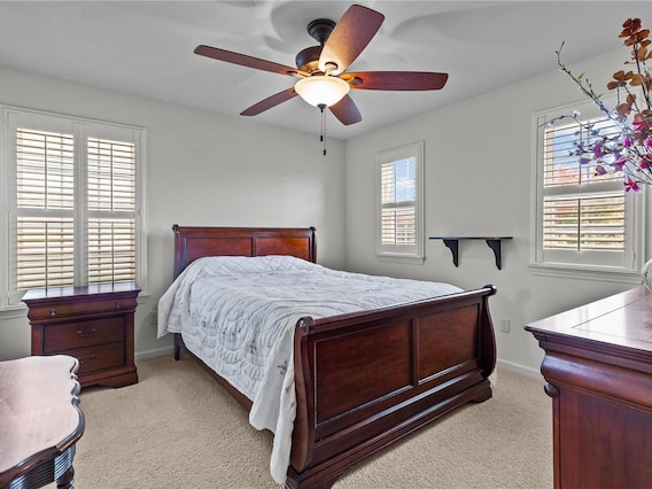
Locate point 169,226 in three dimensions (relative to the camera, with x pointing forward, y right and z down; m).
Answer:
(3.73, -1.65, -0.19)

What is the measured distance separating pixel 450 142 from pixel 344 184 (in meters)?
1.75

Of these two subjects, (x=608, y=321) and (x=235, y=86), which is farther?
(x=235, y=86)

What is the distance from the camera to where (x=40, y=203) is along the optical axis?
3075 mm

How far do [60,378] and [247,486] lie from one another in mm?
1085

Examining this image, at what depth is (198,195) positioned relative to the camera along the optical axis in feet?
12.8

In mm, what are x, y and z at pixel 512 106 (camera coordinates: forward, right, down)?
(3315, 1674, -1246)

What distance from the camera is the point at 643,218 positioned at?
2.62 metres

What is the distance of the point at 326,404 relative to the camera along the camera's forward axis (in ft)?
6.07

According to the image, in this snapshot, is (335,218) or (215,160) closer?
(215,160)

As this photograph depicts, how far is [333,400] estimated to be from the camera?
1878mm

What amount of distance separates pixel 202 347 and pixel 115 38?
2342 mm

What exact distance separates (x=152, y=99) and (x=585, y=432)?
4.10 metres

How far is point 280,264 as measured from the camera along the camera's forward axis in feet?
12.8

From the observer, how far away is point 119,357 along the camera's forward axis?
2.96m

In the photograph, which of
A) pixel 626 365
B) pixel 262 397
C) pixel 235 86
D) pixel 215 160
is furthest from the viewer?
pixel 215 160

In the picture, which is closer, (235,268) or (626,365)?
(626,365)

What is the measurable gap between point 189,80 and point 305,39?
1.30 meters

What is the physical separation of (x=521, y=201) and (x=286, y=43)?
2388 mm

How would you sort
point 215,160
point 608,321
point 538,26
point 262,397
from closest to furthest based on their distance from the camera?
point 608,321 → point 262,397 → point 538,26 → point 215,160

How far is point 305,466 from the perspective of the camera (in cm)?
171

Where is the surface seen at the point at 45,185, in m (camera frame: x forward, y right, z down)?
(3.09, -2.48, -0.52)

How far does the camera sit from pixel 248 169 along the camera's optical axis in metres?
4.29
